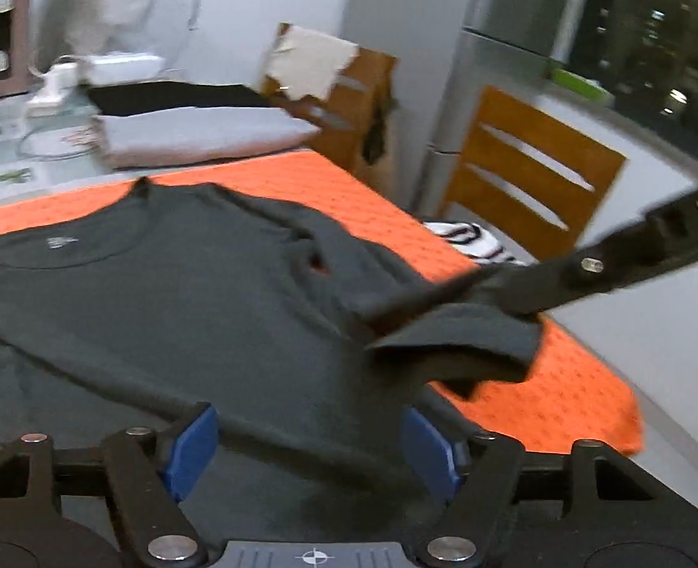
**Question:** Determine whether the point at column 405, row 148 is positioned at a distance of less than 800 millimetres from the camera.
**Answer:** no

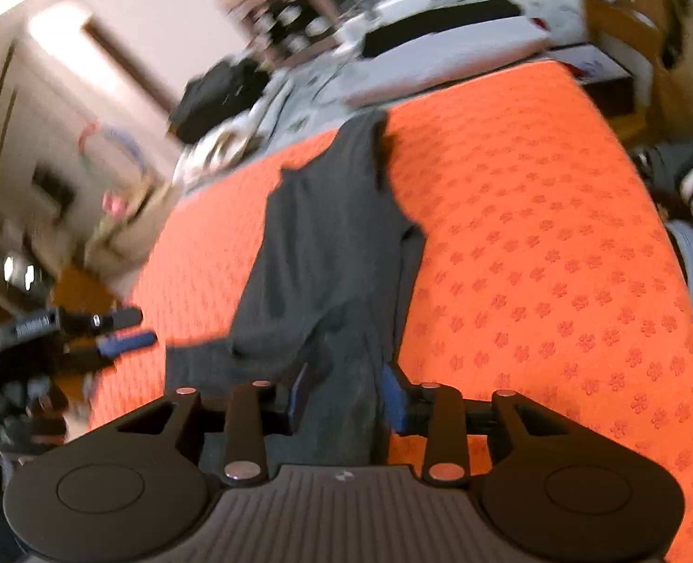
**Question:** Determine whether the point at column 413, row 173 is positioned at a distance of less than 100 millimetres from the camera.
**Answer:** no

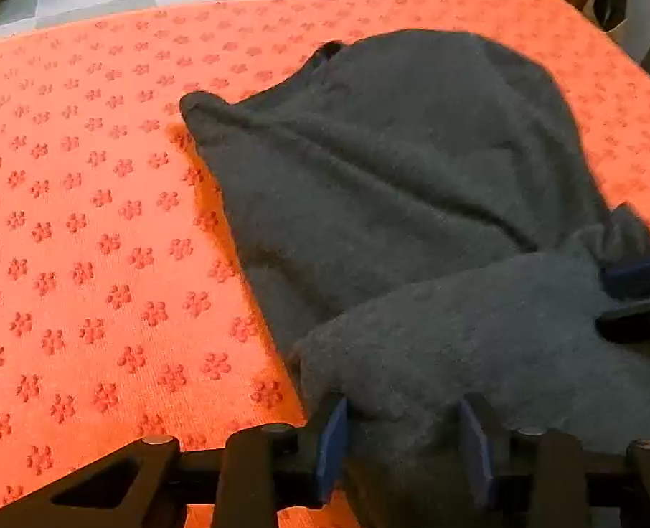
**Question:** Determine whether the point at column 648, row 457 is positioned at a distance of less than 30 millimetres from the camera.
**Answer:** no

